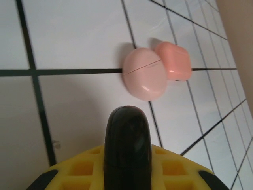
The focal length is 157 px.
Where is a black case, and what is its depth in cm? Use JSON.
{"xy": [127, 130], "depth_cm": 6.4}
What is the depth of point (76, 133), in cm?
10.0
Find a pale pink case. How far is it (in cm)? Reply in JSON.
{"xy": [144, 74], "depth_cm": 13.2}
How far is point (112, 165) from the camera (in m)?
0.060
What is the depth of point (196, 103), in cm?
23.3
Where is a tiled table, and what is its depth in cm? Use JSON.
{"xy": [79, 35], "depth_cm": 12.0}
